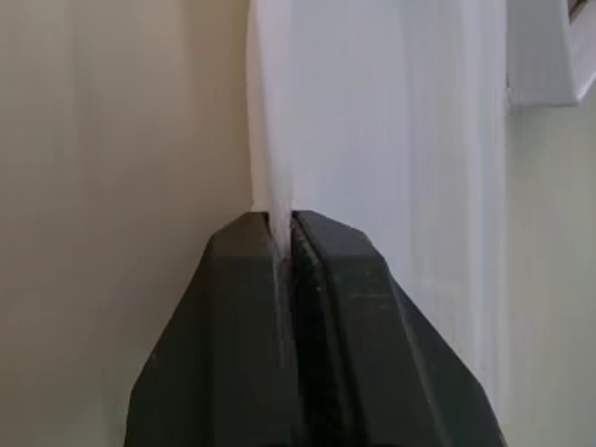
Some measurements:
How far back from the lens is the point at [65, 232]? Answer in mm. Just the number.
86

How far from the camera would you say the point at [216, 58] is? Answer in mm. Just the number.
103

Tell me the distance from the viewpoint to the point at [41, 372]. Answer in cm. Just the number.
8.5

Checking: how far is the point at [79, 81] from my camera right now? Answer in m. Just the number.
0.086

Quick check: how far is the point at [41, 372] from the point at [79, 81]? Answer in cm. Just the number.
3.7

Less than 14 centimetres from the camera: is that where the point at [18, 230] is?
yes

